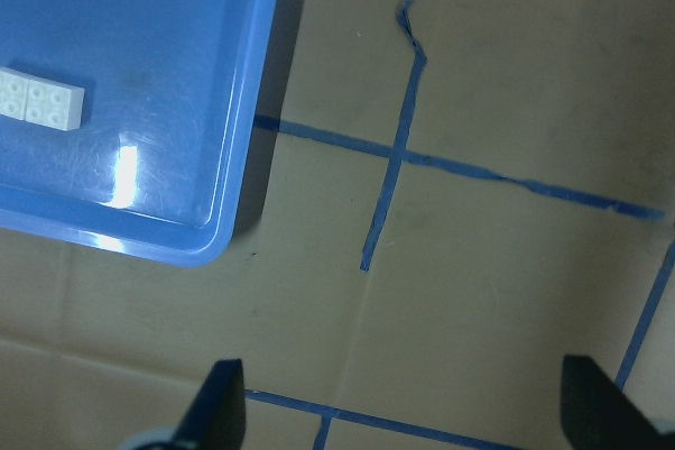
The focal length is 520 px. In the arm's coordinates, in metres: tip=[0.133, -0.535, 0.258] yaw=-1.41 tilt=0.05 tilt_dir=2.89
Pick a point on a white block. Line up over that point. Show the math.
White block: pixel (51, 104)
Where the gripper would land: (383, 200)
Error right in the picture ≈ -0.249 m
Error up in the picture ≈ 0.083 m
Picture right, in the arm's axes = (cos(yaw), sin(yaw)) = (cos(-1.41), sin(-1.41)) = (0.160, -0.987)
Picture up, in the arm's axes = (-sin(yaw), cos(yaw)) = (0.987, 0.160)
Move = error right × picture right + error up × picture up = -0.249 × (0.160, -0.987) + 0.083 × (0.987, 0.160) = (0.042, 0.259) m
New position = tip + move = (0.133, -0.535) + (0.042, 0.259) = (0.175, -0.276) m
Distance to move = √(0.042² + 0.259²) = 0.262 m
Already lined up (within 0.02 m)? 0.262 ≥ 0.02, so no
